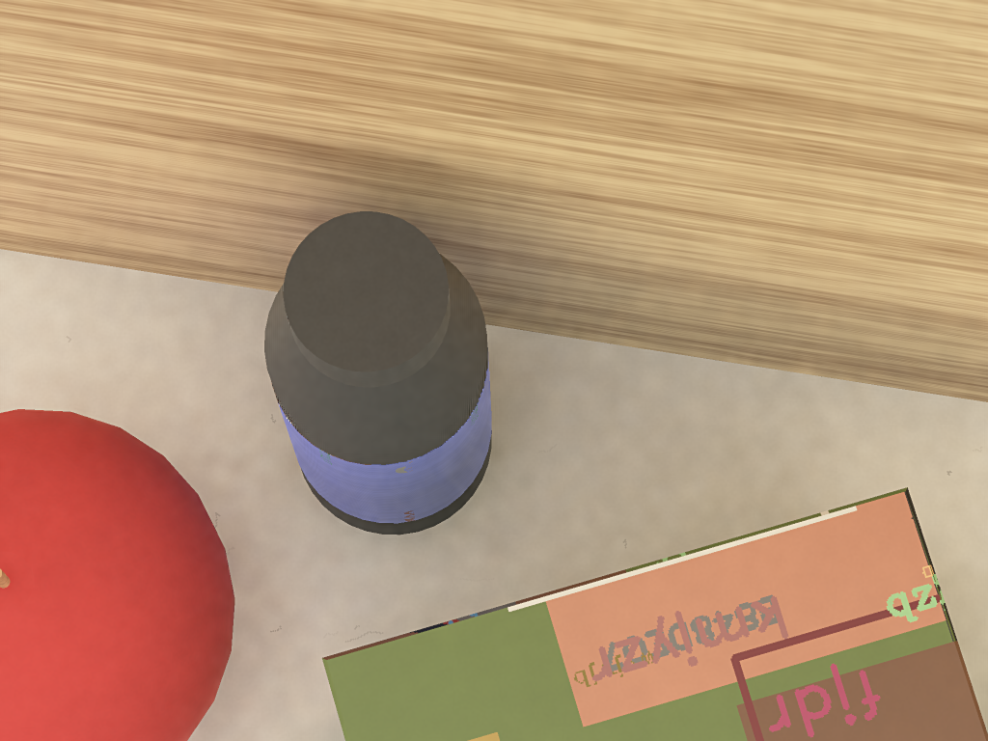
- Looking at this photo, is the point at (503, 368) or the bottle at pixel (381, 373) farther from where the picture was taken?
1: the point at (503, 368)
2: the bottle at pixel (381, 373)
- 1
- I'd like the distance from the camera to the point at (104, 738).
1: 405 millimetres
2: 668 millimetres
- 2
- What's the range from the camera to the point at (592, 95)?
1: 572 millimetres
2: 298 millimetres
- 1
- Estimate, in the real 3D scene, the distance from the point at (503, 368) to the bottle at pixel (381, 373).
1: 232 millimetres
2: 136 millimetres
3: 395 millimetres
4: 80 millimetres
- 2
